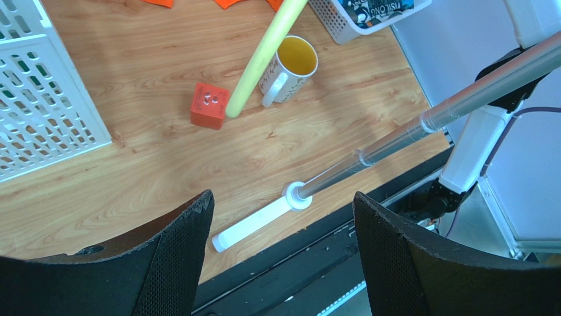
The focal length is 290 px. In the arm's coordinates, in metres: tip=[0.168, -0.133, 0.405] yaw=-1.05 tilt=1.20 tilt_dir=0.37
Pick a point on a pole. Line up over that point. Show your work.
Pole: pixel (538, 60)
Spot straight below the gripper: (202, 232)
Error right in the image ~ 0.154 m
Error up in the image ~ 0.090 m
Image right, in the arm's axes = (cos(yaw), sin(yaw)) = (cos(-1.05), sin(-1.05)) = (0.498, -0.867)
Image up, in the arm's axes = (-sin(yaw), cos(yaw)) = (0.867, 0.498)
Move = error right * image right + error up * image up = 0.154 * (0.498, -0.867) + 0.090 * (0.867, 0.498) = (0.155, -0.089) m
New position = tip + move = (0.168, -0.133) + (0.155, -0.089) = (0.323, -0.222) m
Length of the move = sqrt(0.155**2 + (-0.089)**2) = 0.179 m
Lined up to begin with (within 0.02 m)? 0.179 >= 0.02, so no
